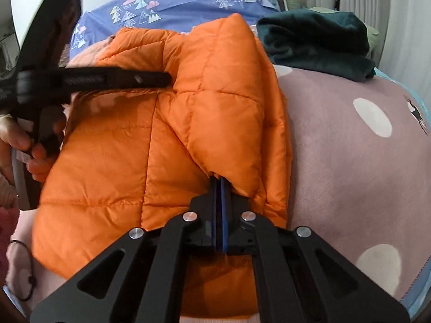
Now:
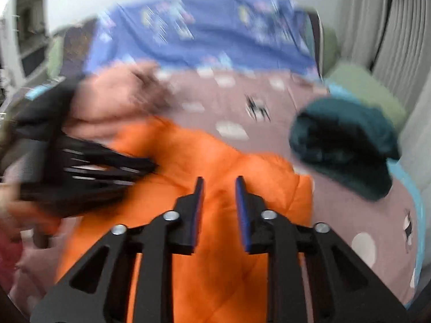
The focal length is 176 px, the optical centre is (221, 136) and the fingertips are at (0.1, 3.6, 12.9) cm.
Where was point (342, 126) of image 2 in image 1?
[298, 18]
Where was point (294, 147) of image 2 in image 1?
[264, 48]
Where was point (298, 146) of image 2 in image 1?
[266, 47]
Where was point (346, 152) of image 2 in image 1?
[316, 47]
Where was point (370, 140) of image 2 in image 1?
[331, 22]
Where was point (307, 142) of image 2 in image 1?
[274, 42]
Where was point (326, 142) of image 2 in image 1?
[293, 43]
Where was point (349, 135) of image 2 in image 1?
[308, 23]
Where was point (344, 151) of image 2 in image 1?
[314, 47]
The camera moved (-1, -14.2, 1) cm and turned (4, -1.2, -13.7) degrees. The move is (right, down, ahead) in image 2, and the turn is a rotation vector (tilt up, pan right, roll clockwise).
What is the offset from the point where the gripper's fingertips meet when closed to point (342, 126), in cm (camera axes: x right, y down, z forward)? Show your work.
Same point in image 1: (298, 18)
Lens distortion: too large to triangulate
Depth by eye ≈ 24.2 cm
Right of the camera ≈ 20.0 cm
Down from the camera ≈ -1.7 cm
From the fingertips = (right, down, depth) - fingertips = (20.0, -1.7, 24.2) - (0.1, 3.6, 12.9) = (19.9, -5.3, 11.3) cm
Between the fingers? no
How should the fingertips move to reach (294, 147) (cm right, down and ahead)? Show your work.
Same point in image 1: (264, 48)
Lens distortion: too large to triangulate
Depth by eye ≈ 31.3 cm
Right of the camera ≈ 13.7 cm
Down from the camera ≈ 2.0 cm
From the fingertips = (right, down, depth) - fingertips = (13.7, 2.0, 31.3) - (0.1, 3.6, 12.9) = (13.6, -1.6, 18.4) cm
Between the fingers? no
